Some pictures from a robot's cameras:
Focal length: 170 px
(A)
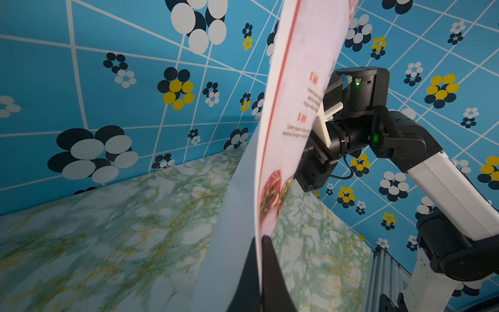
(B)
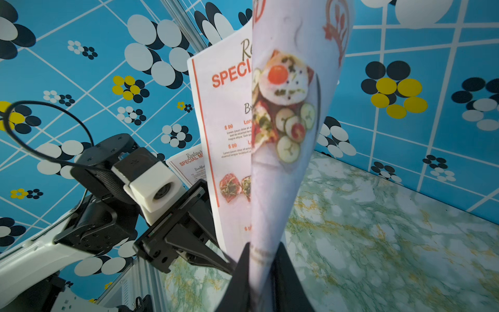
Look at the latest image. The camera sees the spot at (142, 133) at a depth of 0.655 m.
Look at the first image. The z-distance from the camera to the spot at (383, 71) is 0.239 m.
